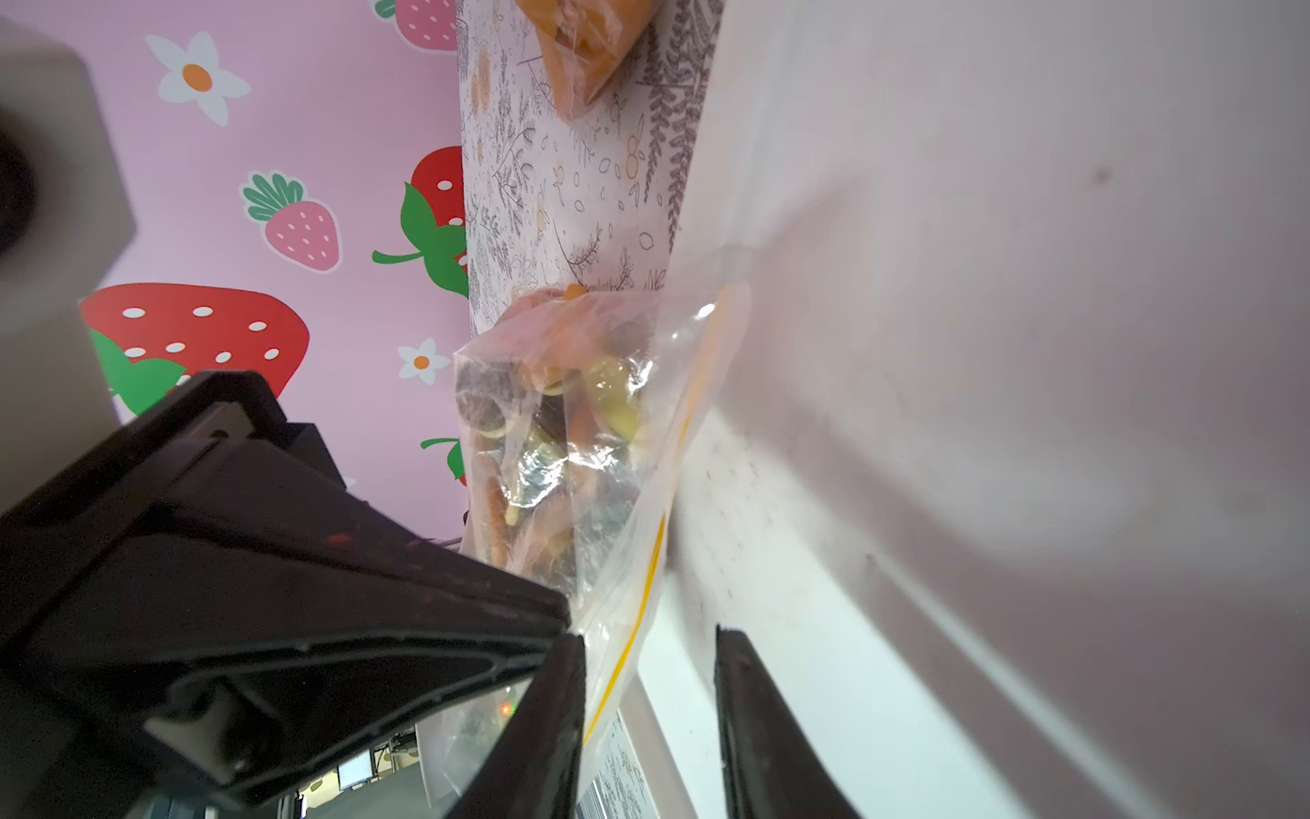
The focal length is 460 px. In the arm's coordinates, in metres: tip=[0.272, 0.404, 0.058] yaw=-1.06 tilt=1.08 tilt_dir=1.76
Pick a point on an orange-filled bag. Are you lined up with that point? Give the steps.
Orange-filled bag: pixel (589, 50)
Spot straight below the gripper: (796, 603)
Offset right in the image ≈ -0.074 m
Offset up in the image ≈ 0.142 m
Image right, in the arm's axes = (cos(yaw), sin(yaw)) = (cos(-1.06), sin(-1.06)) = (0.489, -0.872)
Image up, in the arm's axes = (-sin(yaw), cos(yaw)) = (0.872, 0.489)
Move = offset right × image right + offset up × image up = -0.074 × (0.489, -0.872) + 0.142 × (0.872, 0.489) = (0.088, 0.134) m
Goal = tip + move = (0.272, 0.404) + (0.088, 0.134) = (0.360, 0.538) m
Distance to move = √(0.088² + 0.134²) = 0.160 m
Lined up (within 0.02 m)? 0.160 ≥ 0.02, so no
